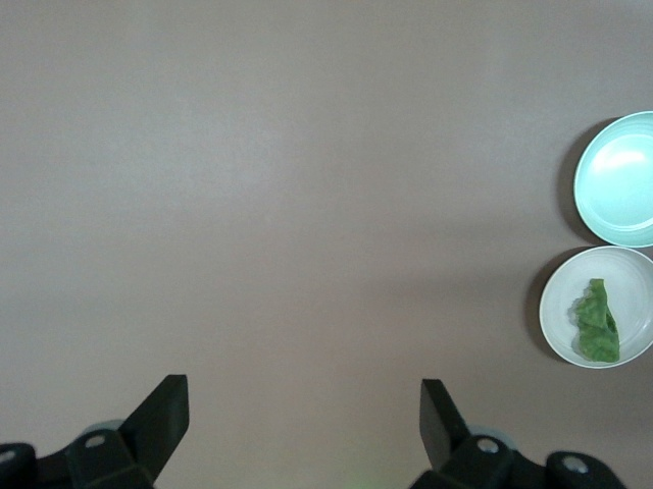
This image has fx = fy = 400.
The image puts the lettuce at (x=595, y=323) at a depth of 59.8 centimetres.
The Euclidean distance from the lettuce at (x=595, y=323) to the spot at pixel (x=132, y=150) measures 75.9 centimetres.
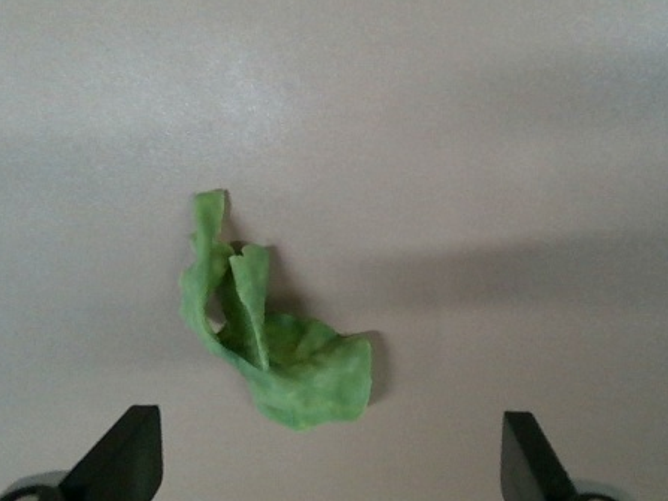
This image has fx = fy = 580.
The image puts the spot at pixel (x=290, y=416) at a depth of 29.1 centimetres.
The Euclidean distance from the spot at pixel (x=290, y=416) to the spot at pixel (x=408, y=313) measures 7.7 centimetres.
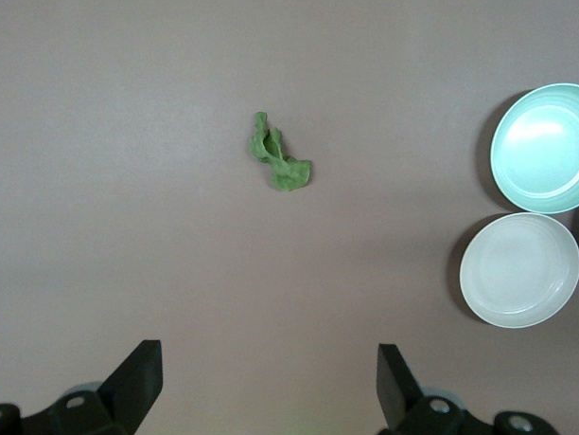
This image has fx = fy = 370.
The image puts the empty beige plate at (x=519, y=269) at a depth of 60.9 centimetres.
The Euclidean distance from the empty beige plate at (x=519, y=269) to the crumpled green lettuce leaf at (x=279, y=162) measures 44.2 centimetres.
